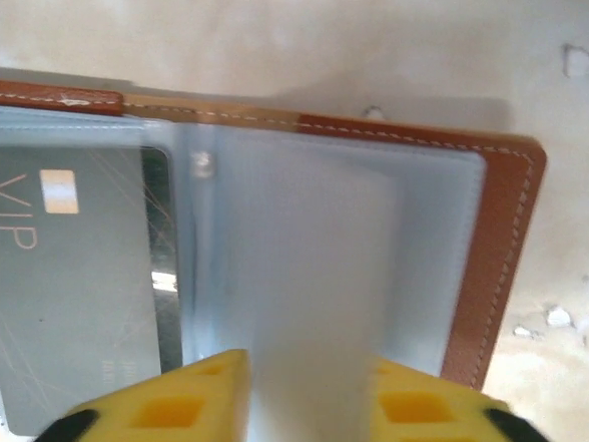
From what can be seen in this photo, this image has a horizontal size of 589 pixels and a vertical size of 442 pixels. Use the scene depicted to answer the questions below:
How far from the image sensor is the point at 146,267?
0.101 metres

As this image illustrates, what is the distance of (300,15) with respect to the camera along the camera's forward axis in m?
0.094

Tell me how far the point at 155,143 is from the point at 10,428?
0.329ft

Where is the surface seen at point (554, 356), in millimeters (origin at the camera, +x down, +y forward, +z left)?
(43, 124, -82)

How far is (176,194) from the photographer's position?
0.317 ft

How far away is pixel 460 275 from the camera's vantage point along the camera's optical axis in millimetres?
102

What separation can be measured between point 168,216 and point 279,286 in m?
0.034

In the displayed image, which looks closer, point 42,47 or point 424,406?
point 424,406

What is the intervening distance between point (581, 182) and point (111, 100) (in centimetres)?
12.6

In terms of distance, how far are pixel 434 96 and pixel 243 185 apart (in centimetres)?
5.4

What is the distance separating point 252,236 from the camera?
0.340 feet

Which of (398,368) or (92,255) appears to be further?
(92,255)

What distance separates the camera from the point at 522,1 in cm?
9.5

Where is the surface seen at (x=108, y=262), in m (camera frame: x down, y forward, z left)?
(0.011, 0.101, 0.048)

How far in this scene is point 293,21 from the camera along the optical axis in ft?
0.311

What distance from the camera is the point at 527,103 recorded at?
102 millimetres
